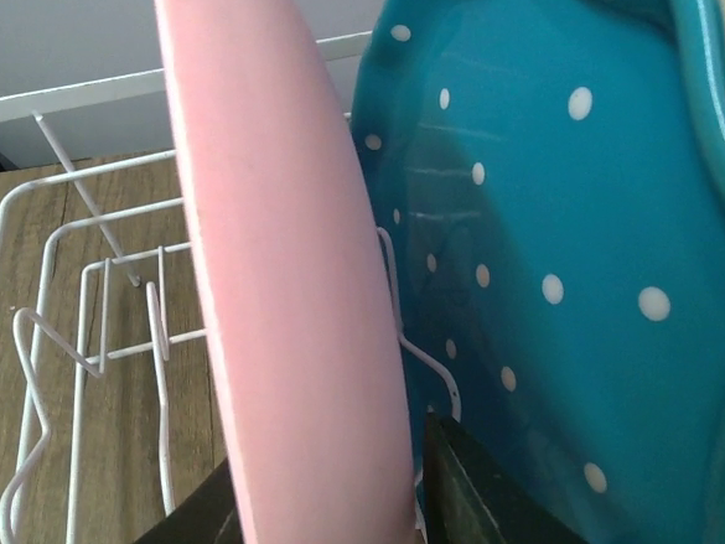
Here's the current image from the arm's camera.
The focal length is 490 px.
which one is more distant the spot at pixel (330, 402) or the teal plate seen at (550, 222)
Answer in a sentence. It would be the teal plate seen at (550, 222).
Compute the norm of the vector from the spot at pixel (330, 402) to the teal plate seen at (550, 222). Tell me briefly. Best guess: 8.6 centimeters.
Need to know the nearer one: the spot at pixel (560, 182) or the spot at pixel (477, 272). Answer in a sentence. The spot at pixel (560, 182) is closer to the camera.
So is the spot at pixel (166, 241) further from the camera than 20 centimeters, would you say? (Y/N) Y.
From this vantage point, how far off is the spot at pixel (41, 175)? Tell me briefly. Estimated at 34.2 centimeters.
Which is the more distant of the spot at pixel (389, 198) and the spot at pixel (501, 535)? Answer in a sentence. The spot at pixel (389, 198) is farther.
